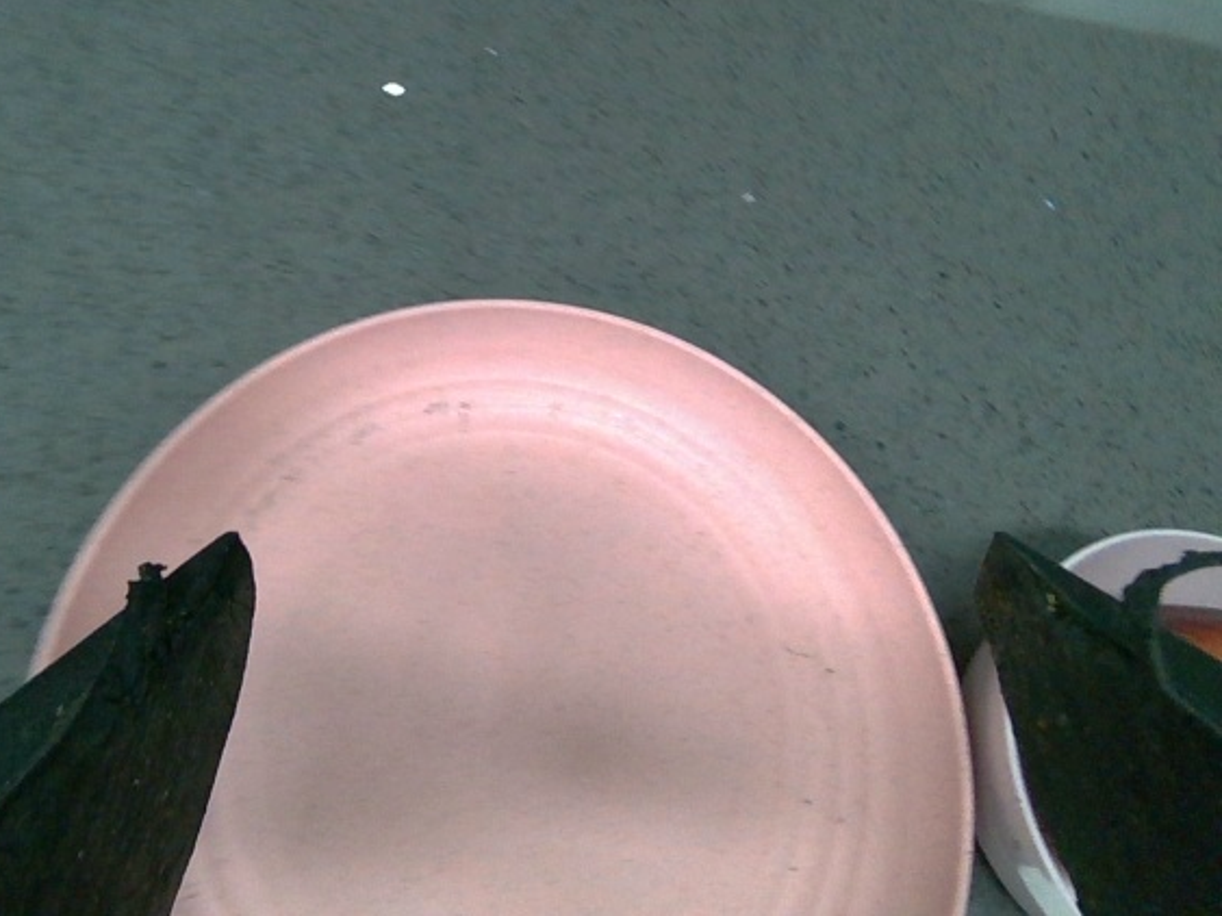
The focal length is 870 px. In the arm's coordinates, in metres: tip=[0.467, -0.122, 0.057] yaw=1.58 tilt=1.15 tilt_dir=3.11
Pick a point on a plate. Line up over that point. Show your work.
Plate: pixel (602, 650)
Spot straight below the gripper: (501, 811)
Gap right in the image ~ 0.026 m
Gap up in the image ~ 0.042 m
Image right, in the arm's axes = (cos(yaw), sin(yaw)) = (cos(1.58), sin(1.58)) = (-0.009, 1.000)
Image up, in the arm's axes = (-sin(yaw), cos(yaw)) = (-1.000, -0.009)
Move = gap right * image right + gap up * image up = 0.026 * (-0.009, 1.000) + 0.042 * (-1.000, -0.009) = (-0.042, 0.026) m
Goal = tip + move = (0.467, -0.122) + (-0.042, 0.026) = (0.425, -0.096) m
Distance to move = sqrt((-0.042)**2 + 0.026**2) = 0.049 m
Lined up to begin with (within 0.02 m)? 0.049 >= 0.02, so no
